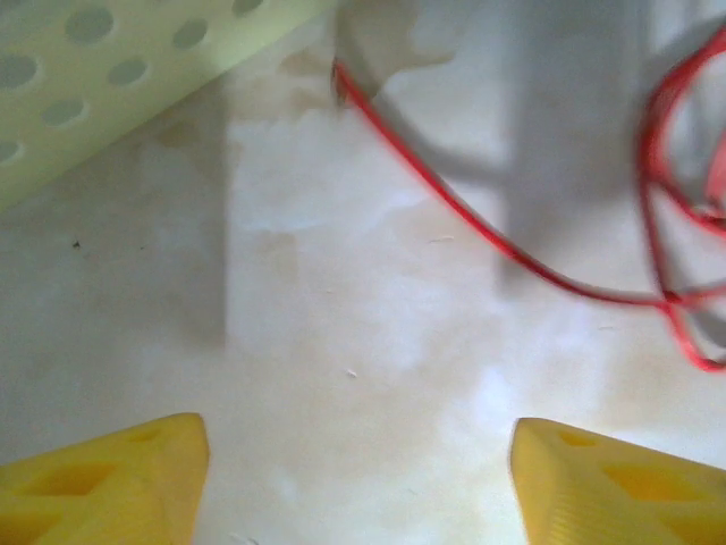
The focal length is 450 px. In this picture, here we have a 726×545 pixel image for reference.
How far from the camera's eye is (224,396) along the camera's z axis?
0.107 meters

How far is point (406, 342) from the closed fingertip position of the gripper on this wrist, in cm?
2.8

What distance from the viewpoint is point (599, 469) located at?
7.0 cm

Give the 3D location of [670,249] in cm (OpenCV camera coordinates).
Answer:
(8.6, -0.7, 12.0)

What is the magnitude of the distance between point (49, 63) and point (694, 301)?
0.155 m

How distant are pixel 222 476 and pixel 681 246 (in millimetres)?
133

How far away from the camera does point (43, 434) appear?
0.103 meters

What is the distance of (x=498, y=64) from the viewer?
0.120 metres

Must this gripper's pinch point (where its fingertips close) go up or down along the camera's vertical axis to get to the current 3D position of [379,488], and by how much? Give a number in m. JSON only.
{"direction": "down", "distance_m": 0.017}

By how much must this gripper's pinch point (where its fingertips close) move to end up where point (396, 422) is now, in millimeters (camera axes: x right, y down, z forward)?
(9, 2, 16)

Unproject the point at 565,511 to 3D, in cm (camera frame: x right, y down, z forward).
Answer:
(3.4, 3.9, 7.2)

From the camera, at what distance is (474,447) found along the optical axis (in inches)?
4.37

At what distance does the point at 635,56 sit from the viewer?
12.4 centimetres

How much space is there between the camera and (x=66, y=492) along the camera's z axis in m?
0.073

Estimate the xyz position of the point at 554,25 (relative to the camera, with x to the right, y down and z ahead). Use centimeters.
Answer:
(5.5, -7.0, 12.2)

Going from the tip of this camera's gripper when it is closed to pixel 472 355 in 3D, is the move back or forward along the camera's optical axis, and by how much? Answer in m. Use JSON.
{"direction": "forward", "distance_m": 0.019}

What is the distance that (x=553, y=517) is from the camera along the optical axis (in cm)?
7.7

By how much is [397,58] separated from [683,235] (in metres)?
0.091

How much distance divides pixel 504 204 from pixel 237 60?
0.077 meters

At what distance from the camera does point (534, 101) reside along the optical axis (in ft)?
0.394

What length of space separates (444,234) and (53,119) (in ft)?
0.290

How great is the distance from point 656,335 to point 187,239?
0.124 m
